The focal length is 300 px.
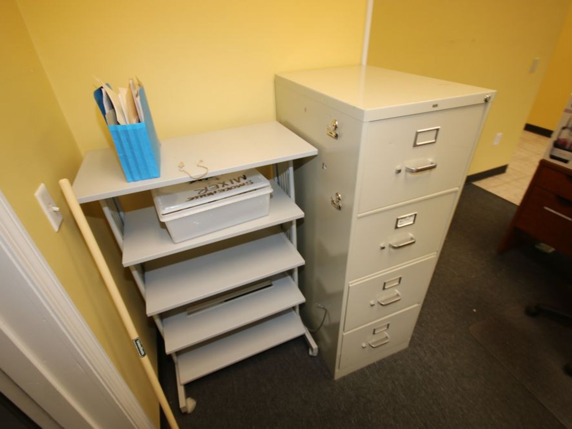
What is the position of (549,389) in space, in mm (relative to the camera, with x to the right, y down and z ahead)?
(1184, 788, 1321)

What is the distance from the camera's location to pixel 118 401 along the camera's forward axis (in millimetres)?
882

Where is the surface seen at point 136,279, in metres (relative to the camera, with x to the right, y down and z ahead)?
(-0.54, 0.23, 1.08)

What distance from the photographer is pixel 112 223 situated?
3.32 ft

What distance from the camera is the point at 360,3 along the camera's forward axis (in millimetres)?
1245

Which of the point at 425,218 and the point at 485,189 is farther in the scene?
the point at 485,189

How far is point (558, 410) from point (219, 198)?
1.67 metres

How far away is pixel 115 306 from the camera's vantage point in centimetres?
106

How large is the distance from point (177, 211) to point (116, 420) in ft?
2.13

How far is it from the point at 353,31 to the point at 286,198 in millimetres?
789

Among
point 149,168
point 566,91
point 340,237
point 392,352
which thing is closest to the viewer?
point 149,168

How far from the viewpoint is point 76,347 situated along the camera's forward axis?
713 mm

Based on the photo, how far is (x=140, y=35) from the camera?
1.02 meters

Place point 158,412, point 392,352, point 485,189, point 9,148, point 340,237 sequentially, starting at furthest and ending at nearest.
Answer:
point 485,189 > point 392,352 > point 158,412 > point 340,237 > point 9,148

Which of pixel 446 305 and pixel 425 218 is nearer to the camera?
pixel 425 218

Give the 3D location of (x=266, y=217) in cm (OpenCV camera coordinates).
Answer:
(-7, 1, 112)

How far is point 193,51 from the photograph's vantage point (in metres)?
1.10

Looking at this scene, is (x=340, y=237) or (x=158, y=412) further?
(x=158, y=412)

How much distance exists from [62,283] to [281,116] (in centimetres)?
97

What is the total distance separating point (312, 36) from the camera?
4.09 ft

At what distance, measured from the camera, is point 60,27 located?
3.07ft

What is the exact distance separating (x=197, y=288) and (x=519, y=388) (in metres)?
1.50

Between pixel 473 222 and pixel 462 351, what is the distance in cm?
123
